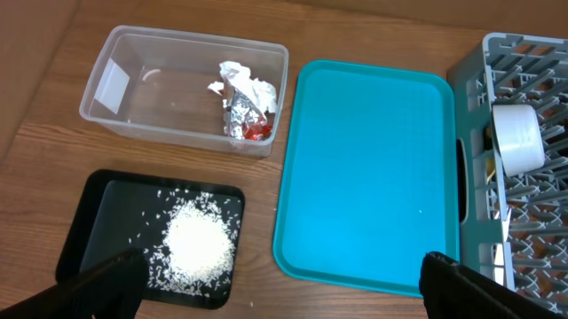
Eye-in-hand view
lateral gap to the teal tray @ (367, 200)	Right 0.145m
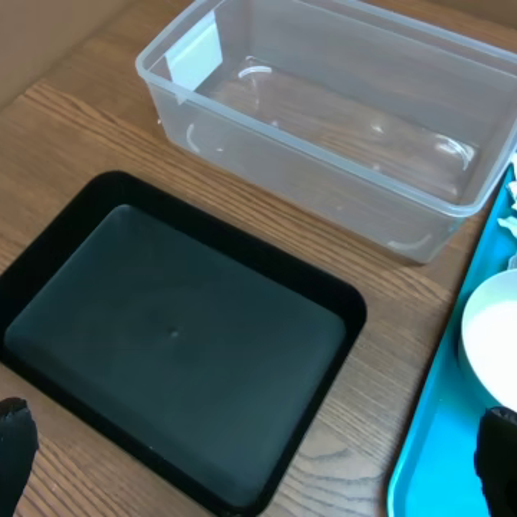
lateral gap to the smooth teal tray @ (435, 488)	Right 0.126m
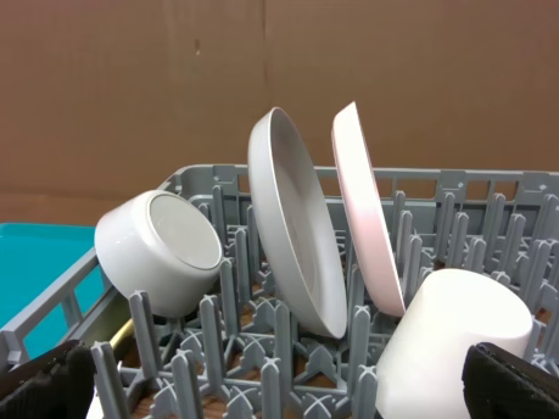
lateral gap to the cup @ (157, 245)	Left 0.094m
